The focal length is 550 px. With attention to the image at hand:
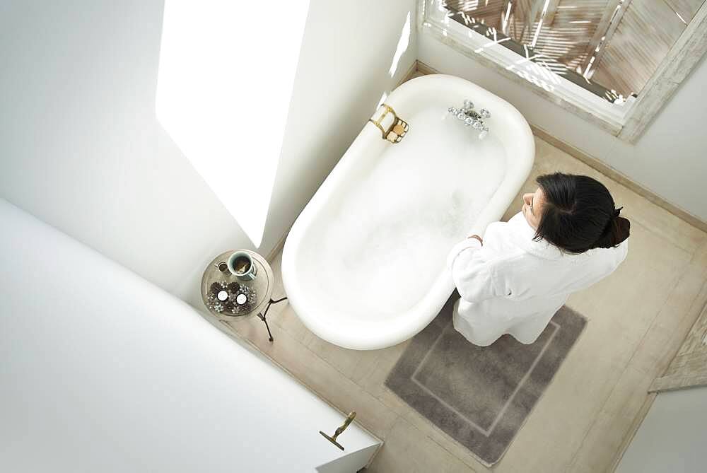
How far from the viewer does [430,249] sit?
8.07 ft

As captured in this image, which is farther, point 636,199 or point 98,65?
point 636,199

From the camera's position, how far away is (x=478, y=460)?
2.30 meters

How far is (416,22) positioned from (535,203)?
1510 mm

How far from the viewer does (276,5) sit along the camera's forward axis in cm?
155

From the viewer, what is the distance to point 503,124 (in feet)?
8.22

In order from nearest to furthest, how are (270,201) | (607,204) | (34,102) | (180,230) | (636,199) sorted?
(34,102)
(607,204)
(180,230)
(270,201)
(636,199)

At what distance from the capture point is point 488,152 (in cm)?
261

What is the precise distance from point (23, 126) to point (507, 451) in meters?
2.11

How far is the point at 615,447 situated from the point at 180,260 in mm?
1912

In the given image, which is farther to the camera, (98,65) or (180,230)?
(180,230)

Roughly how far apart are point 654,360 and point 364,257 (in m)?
1.35

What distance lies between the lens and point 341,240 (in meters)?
2.45

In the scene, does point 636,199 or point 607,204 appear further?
point 636,199

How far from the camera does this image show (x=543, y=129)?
2770 mm

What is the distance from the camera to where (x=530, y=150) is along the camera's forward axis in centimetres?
242

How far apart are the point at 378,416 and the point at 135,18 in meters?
1.83

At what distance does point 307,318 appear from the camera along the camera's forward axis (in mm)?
2135

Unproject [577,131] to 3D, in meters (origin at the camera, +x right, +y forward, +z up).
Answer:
(1.07, 2.64, 0.50)

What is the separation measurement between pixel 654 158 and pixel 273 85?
1751 mm

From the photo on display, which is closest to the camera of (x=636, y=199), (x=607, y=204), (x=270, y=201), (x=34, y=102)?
(x=34, y=102)

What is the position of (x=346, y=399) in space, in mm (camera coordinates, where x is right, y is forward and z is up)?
(-32, 2393, -707)

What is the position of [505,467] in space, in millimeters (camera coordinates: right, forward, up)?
(633, 2289, -961)
